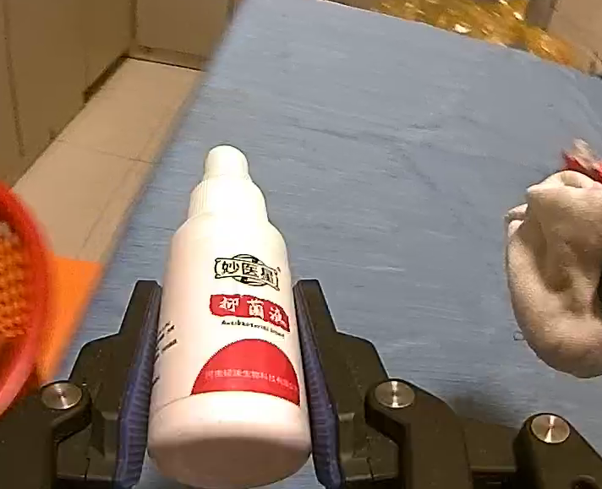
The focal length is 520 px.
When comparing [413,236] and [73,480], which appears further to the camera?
[413,236]

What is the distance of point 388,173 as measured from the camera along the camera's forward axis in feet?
1.08

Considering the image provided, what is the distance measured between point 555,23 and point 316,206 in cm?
153.9

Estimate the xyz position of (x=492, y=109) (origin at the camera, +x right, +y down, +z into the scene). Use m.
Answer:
(0.174, -0.114, 0.430)

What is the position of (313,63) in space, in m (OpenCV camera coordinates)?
(0.012, -0.151, 0.417)

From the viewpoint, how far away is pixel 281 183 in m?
0.30

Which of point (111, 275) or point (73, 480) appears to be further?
point (111, 275)

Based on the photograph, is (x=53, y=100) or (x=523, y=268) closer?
(x=523, y=268)

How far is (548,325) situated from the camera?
0.14 m

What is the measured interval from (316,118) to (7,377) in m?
0.27

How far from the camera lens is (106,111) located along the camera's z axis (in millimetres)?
1499

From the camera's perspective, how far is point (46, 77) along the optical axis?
1175 mm

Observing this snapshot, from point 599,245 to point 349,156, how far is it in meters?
0.21

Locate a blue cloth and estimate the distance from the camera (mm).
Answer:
(399, 139), 360 mm

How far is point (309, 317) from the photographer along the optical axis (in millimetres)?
109

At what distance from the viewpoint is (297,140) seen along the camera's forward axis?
33.2 centimetres

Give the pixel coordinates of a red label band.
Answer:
[253,366]

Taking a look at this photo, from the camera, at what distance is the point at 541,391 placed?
0.23 meters

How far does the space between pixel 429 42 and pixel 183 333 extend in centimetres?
50.2
